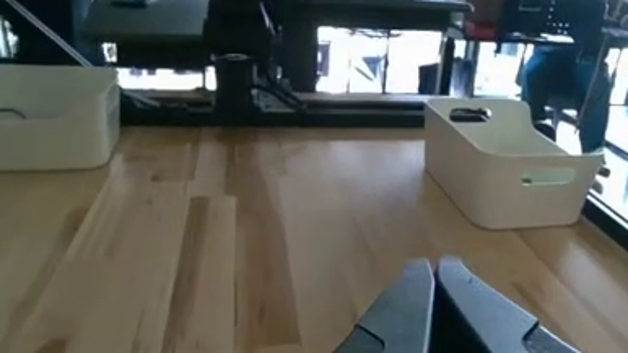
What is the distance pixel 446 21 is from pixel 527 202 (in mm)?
848

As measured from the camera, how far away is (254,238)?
0.478 meters

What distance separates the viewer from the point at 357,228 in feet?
1.633

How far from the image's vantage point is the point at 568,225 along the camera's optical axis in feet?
1.675

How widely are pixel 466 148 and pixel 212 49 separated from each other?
0.363m

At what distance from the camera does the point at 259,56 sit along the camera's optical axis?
0.721 metres

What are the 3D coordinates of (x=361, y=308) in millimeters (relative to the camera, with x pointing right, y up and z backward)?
(36, -97, -385)

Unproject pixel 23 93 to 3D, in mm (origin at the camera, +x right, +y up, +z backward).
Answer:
(-341, 98, -680)

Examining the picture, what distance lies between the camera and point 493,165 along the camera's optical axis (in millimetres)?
471

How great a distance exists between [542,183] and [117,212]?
0.400m

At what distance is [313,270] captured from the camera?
1.410ft

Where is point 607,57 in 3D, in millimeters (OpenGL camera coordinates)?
(1622, 660, -2728)

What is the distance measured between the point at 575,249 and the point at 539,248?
0.037m

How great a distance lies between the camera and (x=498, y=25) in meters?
2.378

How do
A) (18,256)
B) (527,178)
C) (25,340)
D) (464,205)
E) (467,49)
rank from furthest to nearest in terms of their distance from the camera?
(467,49), (464,205), (527,178), (18,256), (25,340)

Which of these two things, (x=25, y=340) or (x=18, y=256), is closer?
(x=25, y=340)

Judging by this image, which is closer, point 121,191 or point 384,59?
point 121,191

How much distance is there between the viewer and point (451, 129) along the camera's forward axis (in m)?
0.543

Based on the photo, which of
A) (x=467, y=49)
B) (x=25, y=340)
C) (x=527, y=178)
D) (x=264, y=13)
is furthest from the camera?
(x=467, y=49)

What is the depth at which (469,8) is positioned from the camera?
120.1 cm

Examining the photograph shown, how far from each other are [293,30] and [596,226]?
0.774 m

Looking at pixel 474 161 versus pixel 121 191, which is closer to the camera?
pixel 474 161
